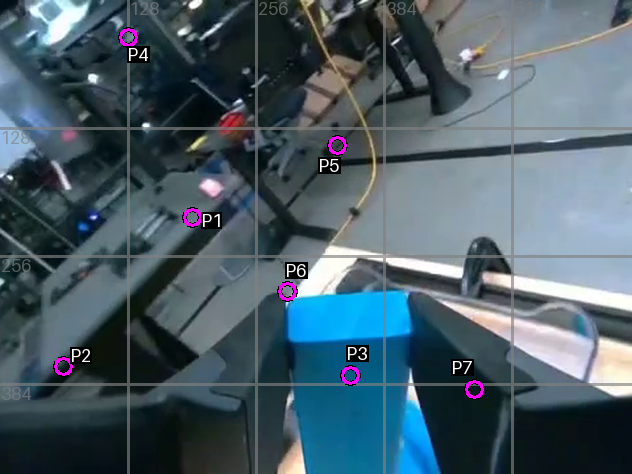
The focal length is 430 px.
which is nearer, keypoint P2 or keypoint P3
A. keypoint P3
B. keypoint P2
A

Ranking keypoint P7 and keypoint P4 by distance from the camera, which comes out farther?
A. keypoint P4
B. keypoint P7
A

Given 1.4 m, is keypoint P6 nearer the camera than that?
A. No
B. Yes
A

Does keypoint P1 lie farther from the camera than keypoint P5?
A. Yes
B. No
B

